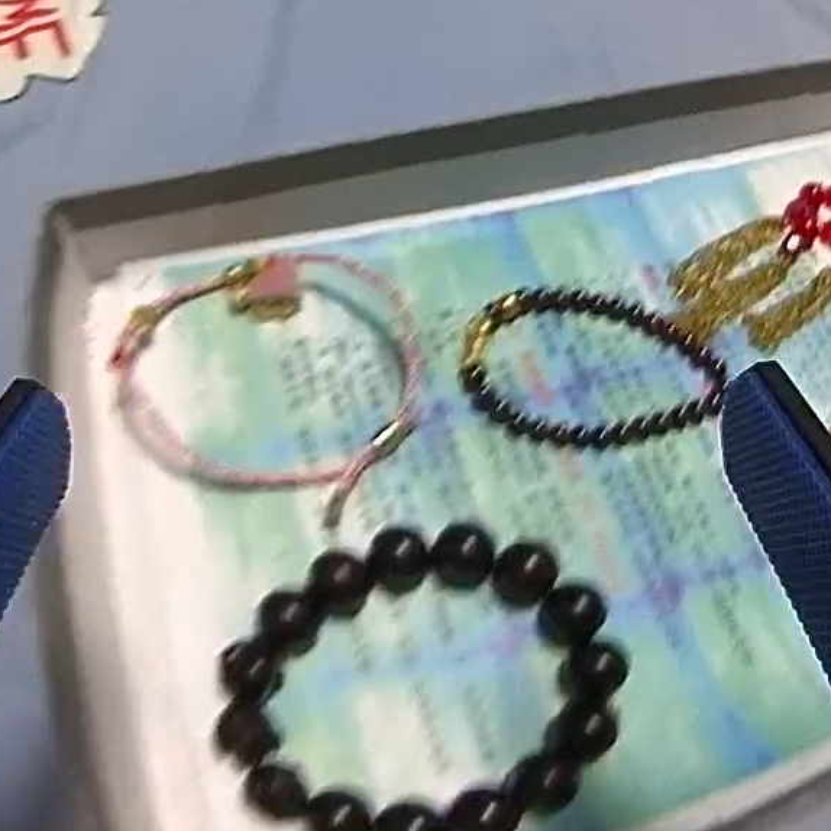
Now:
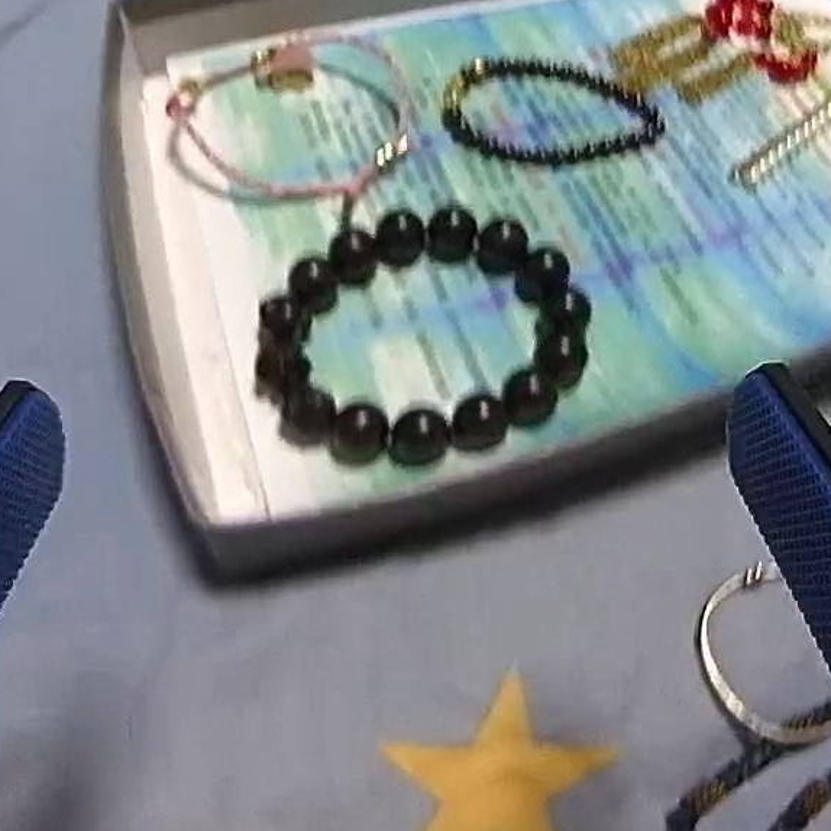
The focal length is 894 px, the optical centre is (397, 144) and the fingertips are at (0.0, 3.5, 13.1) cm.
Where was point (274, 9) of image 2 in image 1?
[255, 210]
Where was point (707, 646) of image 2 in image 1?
out of view
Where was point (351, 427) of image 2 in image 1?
[327, 820]
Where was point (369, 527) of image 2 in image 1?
out of view
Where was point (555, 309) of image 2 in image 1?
[584, 665]
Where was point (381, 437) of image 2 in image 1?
out of view
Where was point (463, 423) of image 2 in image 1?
[463, 818]
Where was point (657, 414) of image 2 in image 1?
[693, 803]
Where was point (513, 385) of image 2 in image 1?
[526, 777]
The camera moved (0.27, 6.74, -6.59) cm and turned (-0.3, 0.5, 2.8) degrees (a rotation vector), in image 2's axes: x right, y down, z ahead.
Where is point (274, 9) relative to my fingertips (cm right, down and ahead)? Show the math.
Match in image 1: (255, 210)
Lens distortion: small
Without the rotation = (255, 210) rotated by (0.3, -0.5, -2.8) degrees = (250, 212)
Shift in y = 212 - 9 = 203 px
Pixels from centre = 212 - 144 = 68 px
Depth = (focal length * move down - pixels from centre * move ahead) / shift = (894 * 6.74 - 68 * (-6.59)) / 203 = (6025.56 - (-448.12)) / 203 = 6473.68 / 203 = 31.9 cm
Right of the camera = (x - centre x) * depth / focal length = (274 - 397) * 31.9 / 894 = -4.4 cm
Down from the camera = (y - centre y) * depth / focal length = (9 - 144) * 31.9 / 894 = -4.8 cm
Offset = (right, down, depth) - fingertips = (-4.4, -4.8, 31.9) - (0.0, 3.5, 13.1) = (-4.4, -8.3, 18.8) cm
If I closed now, would that point be between the fingertips? no
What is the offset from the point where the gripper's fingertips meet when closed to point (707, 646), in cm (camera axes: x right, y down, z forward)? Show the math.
Match in image 1: out of view, so can't triangulate
Depth ≈ 17.7 cm
Right of the camera ≈ 7.3 cm
Down from the camera ≈ 11.8 cm
Offset = (right, down, depth) - fingertips = (7.3, 11.8, 17.7) - (0.0, 3.5, 13.1) = (7.3, 8.3, 4.6) cm
If I closed now, would that point be between the fingertips? no
